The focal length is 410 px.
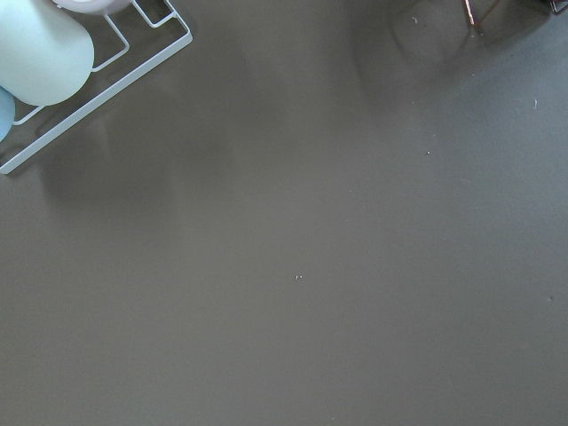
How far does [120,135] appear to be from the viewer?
405 millimetres

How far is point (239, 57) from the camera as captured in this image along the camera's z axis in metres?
0.415

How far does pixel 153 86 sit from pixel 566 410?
0.500 m

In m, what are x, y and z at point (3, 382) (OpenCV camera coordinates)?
(-0.259, 0.153, 0.377)

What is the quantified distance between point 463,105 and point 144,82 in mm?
319

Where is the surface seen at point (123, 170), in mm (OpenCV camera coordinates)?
(-156, -43, 401)

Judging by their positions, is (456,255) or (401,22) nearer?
(456,255)

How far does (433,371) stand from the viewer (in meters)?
0.382

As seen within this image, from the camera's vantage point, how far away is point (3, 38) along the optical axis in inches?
10.36

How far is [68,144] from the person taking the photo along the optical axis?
0.404 m

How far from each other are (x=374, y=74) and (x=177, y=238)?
25.3cm

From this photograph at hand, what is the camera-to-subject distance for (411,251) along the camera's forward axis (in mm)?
394

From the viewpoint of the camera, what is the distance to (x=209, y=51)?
41.5 cm

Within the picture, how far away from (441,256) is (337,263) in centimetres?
10.0

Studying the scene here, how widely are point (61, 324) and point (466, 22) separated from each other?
19.51 inches

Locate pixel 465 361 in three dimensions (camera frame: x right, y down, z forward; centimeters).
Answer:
(16.8, 13.6, 38.3)

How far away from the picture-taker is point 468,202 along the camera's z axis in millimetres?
400

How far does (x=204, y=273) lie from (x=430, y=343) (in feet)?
0.727

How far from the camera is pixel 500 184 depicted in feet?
1.321

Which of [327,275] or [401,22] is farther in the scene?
[401,22]
